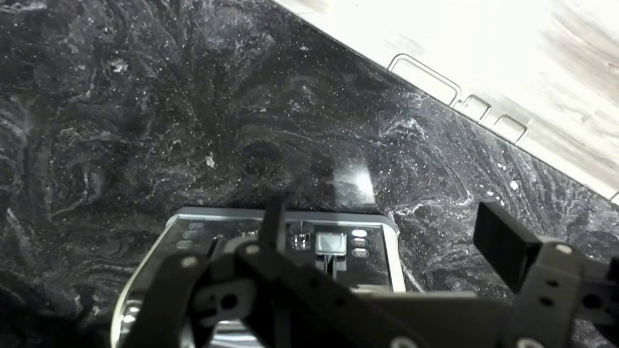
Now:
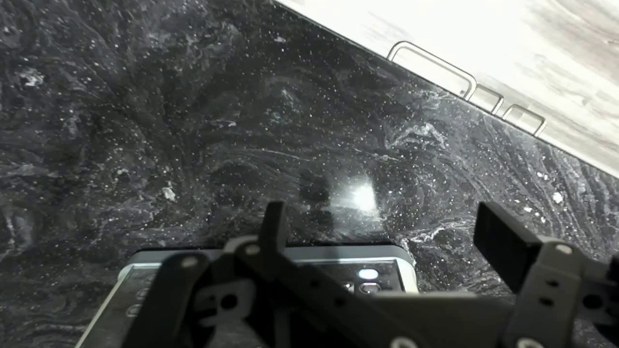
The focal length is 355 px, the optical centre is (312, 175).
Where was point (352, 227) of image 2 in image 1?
[350, 199]
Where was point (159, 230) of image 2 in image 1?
[199, 191]
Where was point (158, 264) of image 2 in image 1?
[198, 215]
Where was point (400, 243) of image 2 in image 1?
[387, 214]
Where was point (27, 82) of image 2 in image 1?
[115, 69]
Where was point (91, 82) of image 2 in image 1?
[162, 72]
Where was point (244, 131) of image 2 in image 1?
[272, 116]
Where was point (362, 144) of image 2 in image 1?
[361, 132]
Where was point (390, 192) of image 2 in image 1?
[381, 172]
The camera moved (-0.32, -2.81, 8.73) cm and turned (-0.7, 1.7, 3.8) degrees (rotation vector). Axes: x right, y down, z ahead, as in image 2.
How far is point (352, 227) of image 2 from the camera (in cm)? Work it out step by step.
In image 1: (350, 199)
Lens distortion: small
Corrected for the turn = (350, 199) rotated by (0.7, -1.7, -3.8) degrees = (341, 192)
Disparity in y = 192 - 227 = -35 px
Pixels from centre = 192 - 175 = 17 px
Depth = (focal length * move down - pixels from centre * move ahead) / disparity = (355 * (-2.81) - 17 * 8.73) / (-35) = (-997.55 - 148.41) / (-35) = -1145.96 / (-35) = 32.7 cm
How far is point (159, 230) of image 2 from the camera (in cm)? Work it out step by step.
In image 1: (199, 191)
Lens distortion: small
Corrected for the turn = (199, 191) rotated by (0.7, -1.7, -3.8) degrees = (189, 195)
Disparity in y = 195 - 230 = -35 px
Pixels from centre = 195 - 175 = 20 px
Depth = (focal length * move down - pixels from centre * move ahead) / disparity = (355 * (-2.81) - 20 * 8.73) / (-35) = (-997.55 - 174.6) / (-35) = -1172.15 / (-35) = 33.5 cm
